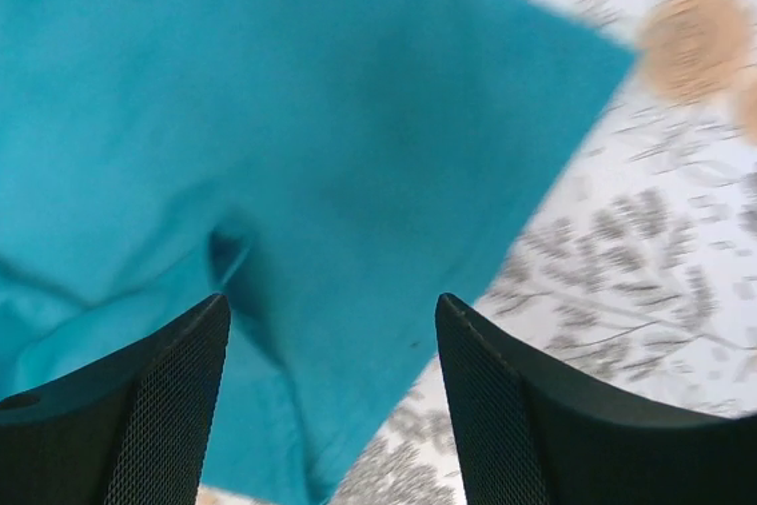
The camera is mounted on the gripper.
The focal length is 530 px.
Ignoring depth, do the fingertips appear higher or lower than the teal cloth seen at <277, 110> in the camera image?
lower
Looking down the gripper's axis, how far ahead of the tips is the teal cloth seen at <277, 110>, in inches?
approx. 3.7 inches
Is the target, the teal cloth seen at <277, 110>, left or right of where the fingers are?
left
